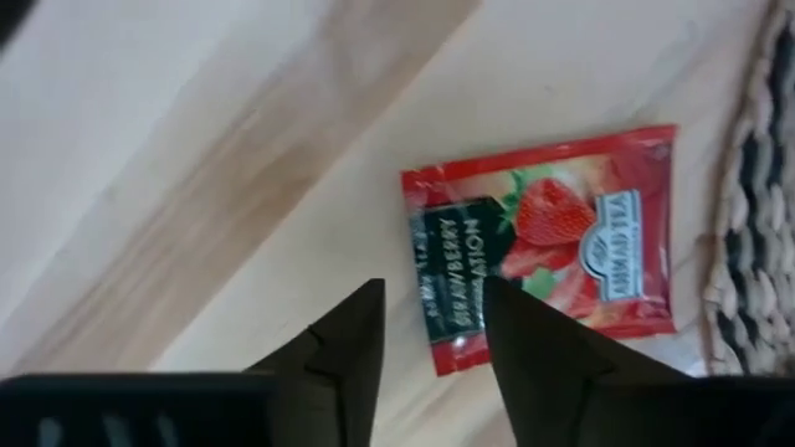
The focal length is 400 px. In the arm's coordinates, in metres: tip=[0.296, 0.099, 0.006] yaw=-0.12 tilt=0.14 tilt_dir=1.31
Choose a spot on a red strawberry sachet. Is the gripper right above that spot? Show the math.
Red strawberry sachet: pixel (544, 216)
Spot straight below the gripper: (435, 290)
Gap right in the image ≈ 0.030 m
Gap up in the image ≈ 0.021 m
Image right, in the arm's axes = (cos(yaw), sin(yaw)) = (cos(-0.12), sin(-0.12)) = (0.993, -0.120)
Image up, in the arm's axes = (-sin(yaw), cos(yaw)) = (0.120, 0.993)
Move = gap right × image right + gap up × image up = 0.030 × (0.993, -0.120) + 0.021 × (0.120, 0.993) = (0.032, 0.017) m
New position = tip + move = (0.296, 0.099) + (0.032, 0.017) = (0.328, 0.116) m
Distance to move = √(0.032² + 0.017²) = 0.036 m
Lined up (within 0.02 m)? 0.036 ≥ 0.02, so no
